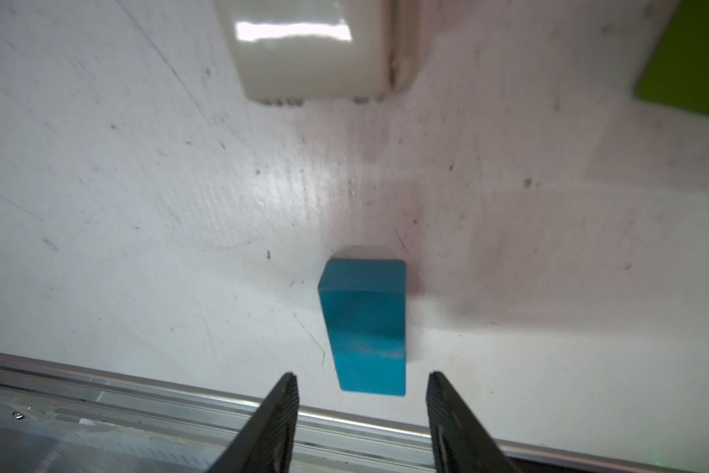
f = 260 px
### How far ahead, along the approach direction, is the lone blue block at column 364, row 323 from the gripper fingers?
About 0.8 centimeters.

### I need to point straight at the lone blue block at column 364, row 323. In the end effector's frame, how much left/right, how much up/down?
Left: 0.2 centimeters and up: 2.0 centimeters.

